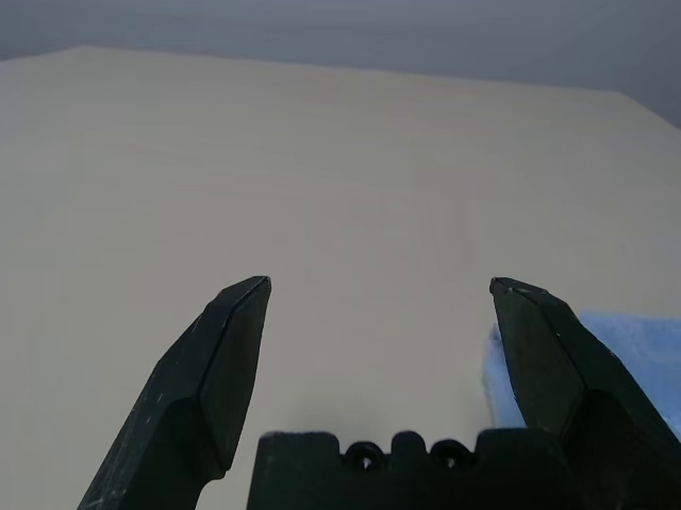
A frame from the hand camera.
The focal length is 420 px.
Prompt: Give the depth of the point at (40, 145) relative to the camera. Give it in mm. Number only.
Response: 429

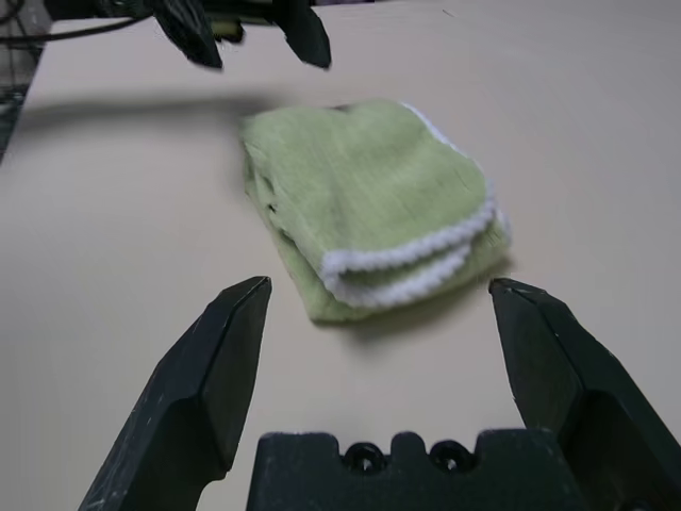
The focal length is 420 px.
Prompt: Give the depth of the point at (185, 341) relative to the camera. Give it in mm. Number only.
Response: 87

